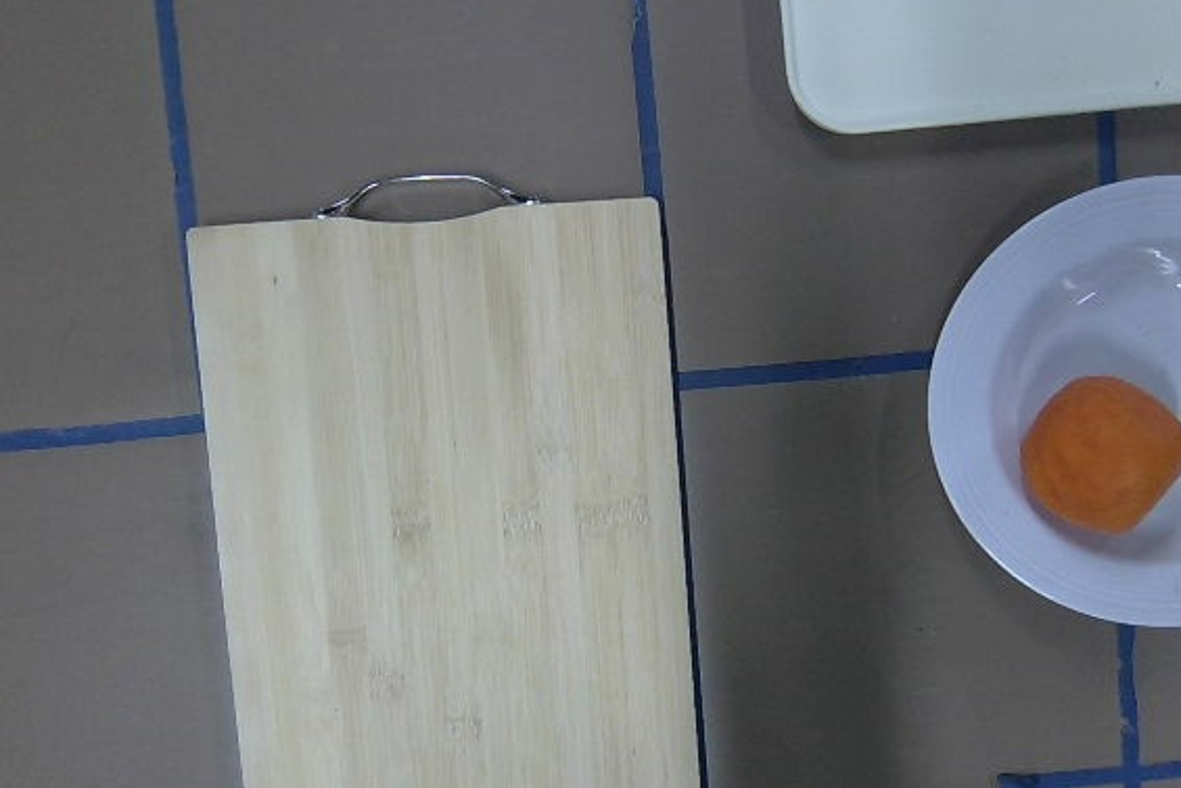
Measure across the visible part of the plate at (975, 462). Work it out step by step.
Actual size ≈ 23.3 cm
Edge pixels: (1132, 178), (1132, 623)
Size in the image = 623 - 178 = 445 px
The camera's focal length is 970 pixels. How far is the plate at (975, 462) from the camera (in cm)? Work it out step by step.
Distance = focal length * actual size / size in the image = 970 * 23.3 / 445 = 50.8 cm
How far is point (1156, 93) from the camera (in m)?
0.510
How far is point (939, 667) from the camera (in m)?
0.531
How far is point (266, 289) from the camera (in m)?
0.498
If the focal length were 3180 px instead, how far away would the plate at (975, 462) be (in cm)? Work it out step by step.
Distance = focal length * actual size / size in the image = 3180 * 23.3 / 445 = 166.5 cm
